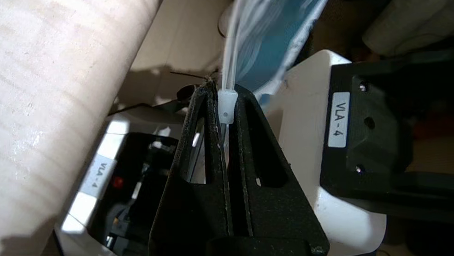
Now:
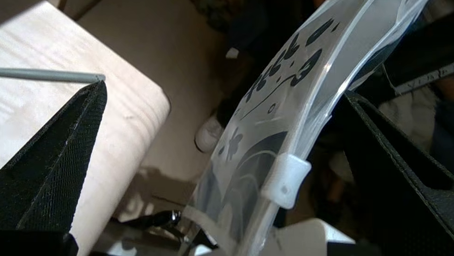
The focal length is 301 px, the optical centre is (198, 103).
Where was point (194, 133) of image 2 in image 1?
[217, 19]
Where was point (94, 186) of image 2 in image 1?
[100, 49]
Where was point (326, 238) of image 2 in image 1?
[330, 63]
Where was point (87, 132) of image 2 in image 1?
on the gripper
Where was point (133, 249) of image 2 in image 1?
[166, 129]
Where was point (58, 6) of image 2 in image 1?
out of view
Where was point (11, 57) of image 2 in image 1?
out of view
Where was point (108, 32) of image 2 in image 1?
out of view
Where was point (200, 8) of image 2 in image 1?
out of view
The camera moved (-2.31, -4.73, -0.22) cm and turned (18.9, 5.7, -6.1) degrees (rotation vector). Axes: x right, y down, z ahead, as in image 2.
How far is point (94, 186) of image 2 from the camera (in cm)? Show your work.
In image 1: (100, 49)
Lens distortion: small
Without the rotation = (100, 49) rotated by (-18.9, -5.7, 6.1) degrees = (68, 137)
Parallax in y = 137 - 186 = -49 px
Pixels from centre = 137 - 103 = 34 px
Depth = (focal length · move down - pixels from centre · move ahead) / parallax = (301 · (-4.73) - 34 · (-0.22)) / (-49) = (-1423.73 - (-7.48)) / (-49) = -1416.25 / (-49) = 28.9 cm
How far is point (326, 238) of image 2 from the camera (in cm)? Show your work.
In image 1: (330, 63)
Lens distortion: small
Without the rotation = (330, 63) rotated by (-18.9, -5.7, 6.1) degrees = (296, 175)
Parallax in y = 175 - 238 = -63 px
Pixels from centre = 175 - 103 = 72 px
Depth = (focal length · move down - pixels from centre · move ahead) / parallax = (301 · (-4.73) - 72 · (-0.22)) / (-63) = (-1423.73 - (-15.84)) / (-63) = -1407.89 / (-63) = 22.3 cm
